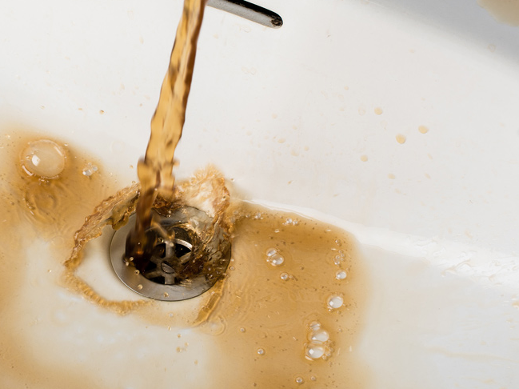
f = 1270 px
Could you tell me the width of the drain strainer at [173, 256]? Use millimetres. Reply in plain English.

In reality, the drain strainer at [173, 256] is 65 millimetres wide.

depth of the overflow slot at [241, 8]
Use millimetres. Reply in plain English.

From the viewpoint of this photo, the overflow slot at [241, 8] is 635 millimetres away.

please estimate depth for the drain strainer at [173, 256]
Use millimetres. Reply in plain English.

The drain strainer at [173, 256] lies at roughly 694 millimetres from the camera.

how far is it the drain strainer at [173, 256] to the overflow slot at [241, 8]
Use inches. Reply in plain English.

Measured in 3D, the distance from the drain strainer at [173, 256] to the overflow slot at [241, 8] is 5.8 inches.

